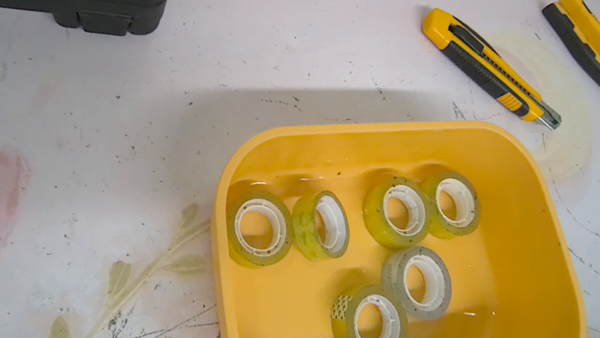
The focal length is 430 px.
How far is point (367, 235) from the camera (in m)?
0.319
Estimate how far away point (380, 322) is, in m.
0.297
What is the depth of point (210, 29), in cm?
33.6
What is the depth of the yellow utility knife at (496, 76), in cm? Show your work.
Physical span ~ 15.8 cm
Edge pixels: (429, 14), (553, 129)
Apparent span = sqrt((553 - 429)**2 + (129 - 14)**2) = 169 px
Depth = focal length * physical span / apparent span = 430 * 15.8 / 169 = 40.2 cm
